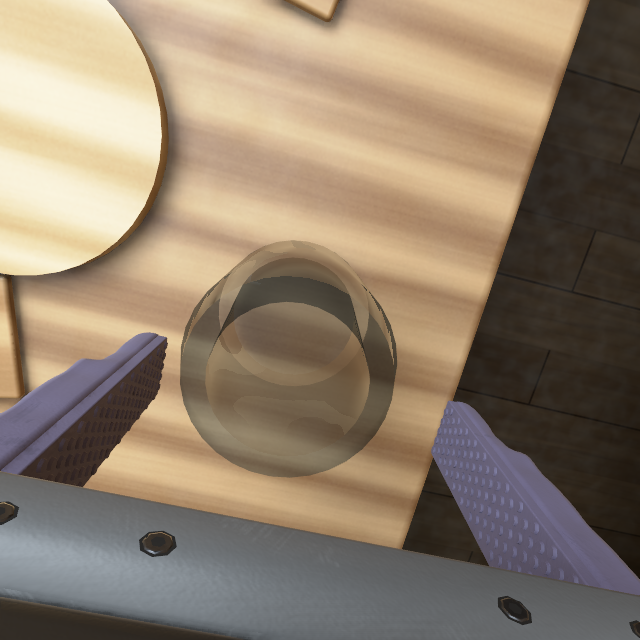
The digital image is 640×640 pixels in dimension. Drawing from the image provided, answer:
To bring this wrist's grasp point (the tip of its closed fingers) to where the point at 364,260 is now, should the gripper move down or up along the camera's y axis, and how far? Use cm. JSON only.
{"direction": "up", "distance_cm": 6.7}

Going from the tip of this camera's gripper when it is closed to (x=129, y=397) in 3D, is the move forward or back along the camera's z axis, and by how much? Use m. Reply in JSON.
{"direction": "back", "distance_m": 0.040}

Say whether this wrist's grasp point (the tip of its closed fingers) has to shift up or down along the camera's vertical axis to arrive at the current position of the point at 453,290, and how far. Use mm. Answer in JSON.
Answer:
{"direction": "up", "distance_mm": 49}

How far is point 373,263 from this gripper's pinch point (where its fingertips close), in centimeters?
13.4

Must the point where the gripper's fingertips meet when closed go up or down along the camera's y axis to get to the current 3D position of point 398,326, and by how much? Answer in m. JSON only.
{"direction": "up", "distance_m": 0.026}

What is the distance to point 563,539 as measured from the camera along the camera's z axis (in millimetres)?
108

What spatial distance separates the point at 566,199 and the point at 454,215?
858 millimetres

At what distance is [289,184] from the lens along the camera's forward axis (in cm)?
27.9

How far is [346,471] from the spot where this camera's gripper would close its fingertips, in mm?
164

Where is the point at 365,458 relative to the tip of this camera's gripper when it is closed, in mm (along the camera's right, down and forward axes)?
(38, 66, 142)

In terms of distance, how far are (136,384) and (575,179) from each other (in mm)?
1078

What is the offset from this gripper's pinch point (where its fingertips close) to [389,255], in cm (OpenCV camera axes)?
(4.9, -7.1, 10.8)

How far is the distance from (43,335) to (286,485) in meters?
0.188

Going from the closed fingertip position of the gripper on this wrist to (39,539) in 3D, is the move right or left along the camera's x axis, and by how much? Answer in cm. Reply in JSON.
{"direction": "left", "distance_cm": 2.9}

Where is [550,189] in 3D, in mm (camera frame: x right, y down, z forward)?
(489, -277, 990)

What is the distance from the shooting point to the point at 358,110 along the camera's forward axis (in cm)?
27.1

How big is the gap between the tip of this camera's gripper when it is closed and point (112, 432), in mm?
73

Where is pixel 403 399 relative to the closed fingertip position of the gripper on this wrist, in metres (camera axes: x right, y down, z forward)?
(0.062, 0.023, 0.132)

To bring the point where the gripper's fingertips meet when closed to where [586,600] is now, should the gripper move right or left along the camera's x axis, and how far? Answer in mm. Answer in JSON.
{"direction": "right", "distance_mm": 47}

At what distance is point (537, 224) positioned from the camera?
1.007 m
